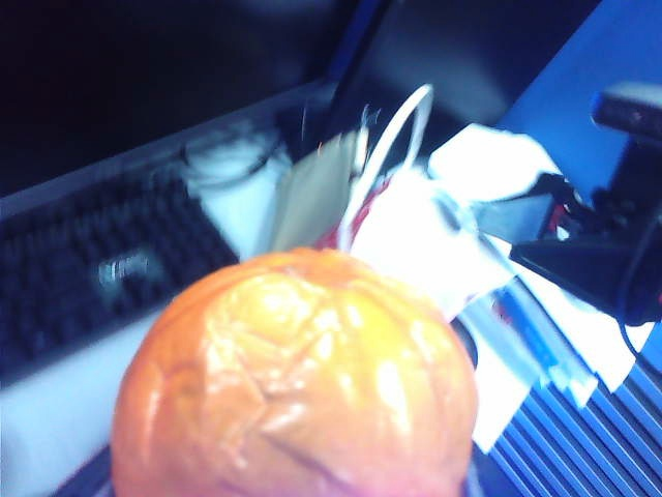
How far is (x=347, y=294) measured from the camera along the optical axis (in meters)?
0.09

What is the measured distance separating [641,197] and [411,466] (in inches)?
11.21

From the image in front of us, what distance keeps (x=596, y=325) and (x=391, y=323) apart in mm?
656

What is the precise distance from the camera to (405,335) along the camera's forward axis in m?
0.08

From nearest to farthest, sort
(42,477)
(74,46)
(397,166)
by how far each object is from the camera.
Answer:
(74,46)
(42,477)
(397,166)

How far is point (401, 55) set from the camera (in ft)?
1.88

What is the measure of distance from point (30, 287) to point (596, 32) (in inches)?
31.07

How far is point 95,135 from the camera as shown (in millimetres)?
359

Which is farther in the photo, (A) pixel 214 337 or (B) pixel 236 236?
(B) pixel 236 236

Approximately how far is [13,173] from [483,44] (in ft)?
1.81

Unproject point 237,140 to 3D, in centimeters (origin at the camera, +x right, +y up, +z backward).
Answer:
(-14.8, 15.8, -67.8)

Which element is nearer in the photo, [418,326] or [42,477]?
[418,326]

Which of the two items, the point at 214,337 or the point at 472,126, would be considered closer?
the point at 214,337

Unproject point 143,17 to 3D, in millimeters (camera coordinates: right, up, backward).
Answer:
(-130, 154, -313)

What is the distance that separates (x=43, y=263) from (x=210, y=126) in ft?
0.66

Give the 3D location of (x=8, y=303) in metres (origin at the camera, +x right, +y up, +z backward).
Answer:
(-0.276, -0.045, -0.393)

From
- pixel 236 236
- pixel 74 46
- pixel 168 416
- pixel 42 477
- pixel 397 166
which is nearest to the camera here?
pixel 168 416

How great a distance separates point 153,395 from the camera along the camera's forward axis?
7.4cm

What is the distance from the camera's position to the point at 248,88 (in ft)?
1.60

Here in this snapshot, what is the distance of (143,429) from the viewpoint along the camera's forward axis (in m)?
0.07

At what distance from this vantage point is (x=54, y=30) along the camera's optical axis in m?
0.27

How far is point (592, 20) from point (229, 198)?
59.0cm

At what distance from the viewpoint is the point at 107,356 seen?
17.34 inches
